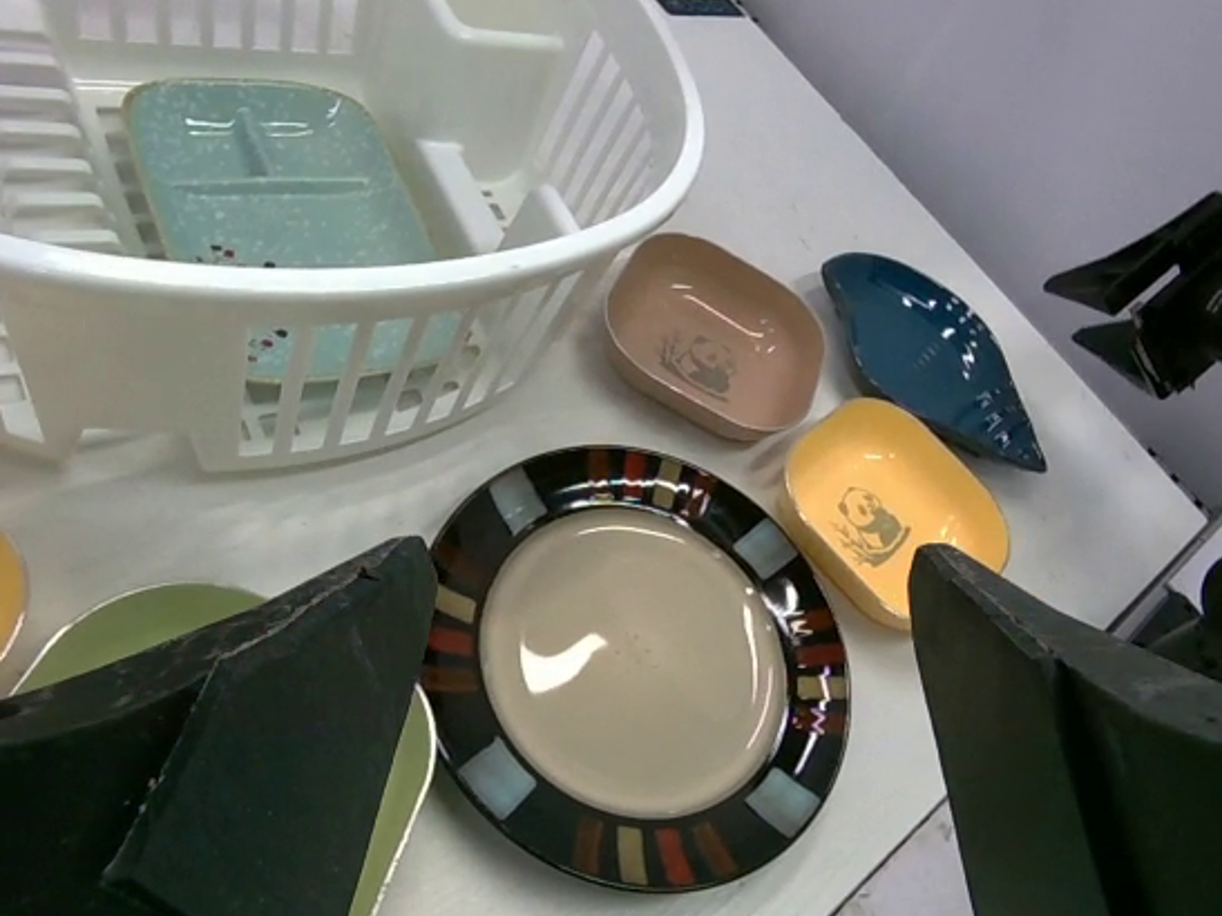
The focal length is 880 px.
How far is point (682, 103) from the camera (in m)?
0.44
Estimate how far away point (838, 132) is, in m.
0.84
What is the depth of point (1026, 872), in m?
0.10
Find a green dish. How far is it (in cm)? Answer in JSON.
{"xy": [141, 619], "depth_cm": 33.3}
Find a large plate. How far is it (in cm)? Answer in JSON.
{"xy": [597, 834], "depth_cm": 36.7}
